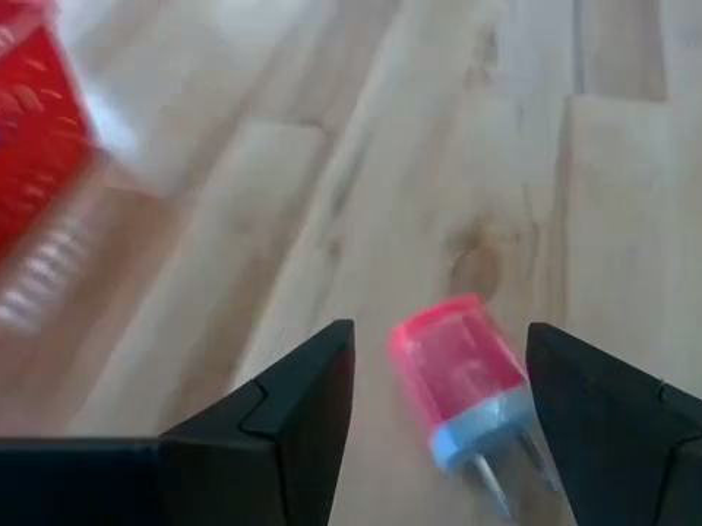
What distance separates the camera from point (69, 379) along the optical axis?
155 millimetres

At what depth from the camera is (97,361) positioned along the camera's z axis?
0.157m

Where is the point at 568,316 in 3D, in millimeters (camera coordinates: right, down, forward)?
(69, 17, 144)

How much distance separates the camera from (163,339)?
15.8cm

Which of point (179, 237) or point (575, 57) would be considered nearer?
point (179, 237)

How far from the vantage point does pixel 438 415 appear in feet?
0.348

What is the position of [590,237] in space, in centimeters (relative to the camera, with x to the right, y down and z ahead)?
(8.4, -0.9, 15.9)

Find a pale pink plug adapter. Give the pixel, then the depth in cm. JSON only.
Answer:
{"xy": [458, 383], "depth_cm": 10.8}

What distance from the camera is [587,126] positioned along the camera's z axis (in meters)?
0.188

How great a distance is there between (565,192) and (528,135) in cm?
3.3

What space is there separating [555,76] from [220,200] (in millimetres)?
156

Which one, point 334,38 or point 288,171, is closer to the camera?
point 288,171

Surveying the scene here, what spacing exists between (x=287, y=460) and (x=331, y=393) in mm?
22

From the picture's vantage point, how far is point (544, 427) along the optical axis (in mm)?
90

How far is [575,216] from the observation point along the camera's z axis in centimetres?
16.4

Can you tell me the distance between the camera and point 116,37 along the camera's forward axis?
0.869ft

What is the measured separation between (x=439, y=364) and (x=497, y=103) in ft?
0.451
